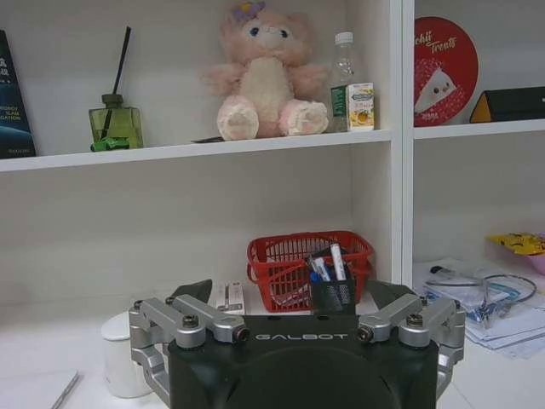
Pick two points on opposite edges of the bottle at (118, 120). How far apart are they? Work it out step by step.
Physical size ≈ 9.9 cm
Opposite edges: (91, 123), (140, 119)
Apparent size = √((140 − 91)² + (123 − 119)²) = 49 px
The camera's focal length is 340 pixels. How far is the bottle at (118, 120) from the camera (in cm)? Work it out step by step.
Depth = focal length × physical size ÷ apparent size = 340 × 9.9 ÷ 49 = 68.7 cm
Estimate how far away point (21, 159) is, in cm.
51.4
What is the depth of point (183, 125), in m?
0.744
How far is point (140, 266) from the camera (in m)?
0.802
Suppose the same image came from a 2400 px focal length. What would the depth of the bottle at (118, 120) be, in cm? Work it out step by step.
Depth = focal length × physical size ÷ apparent size = 2400 × 9.9 ÷ 49 = 484.9 cm
